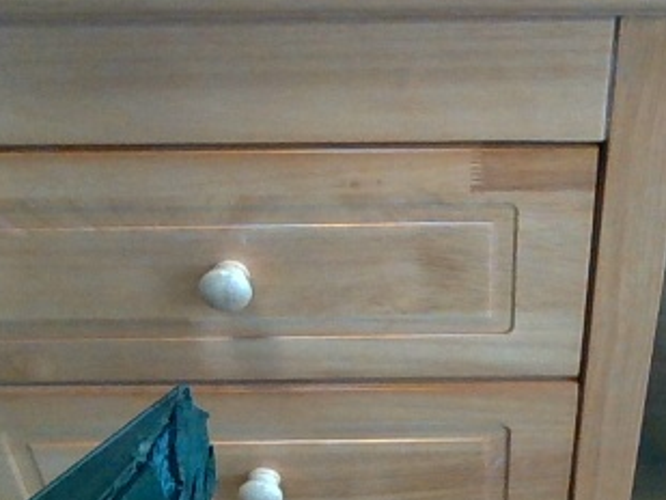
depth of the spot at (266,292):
46.0 centimetres
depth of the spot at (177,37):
38.2 centimetres
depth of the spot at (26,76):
40.1 centimetres
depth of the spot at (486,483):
52.9 centimetres
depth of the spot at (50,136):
42.0 centimetres
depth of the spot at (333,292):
45.5 centimetres
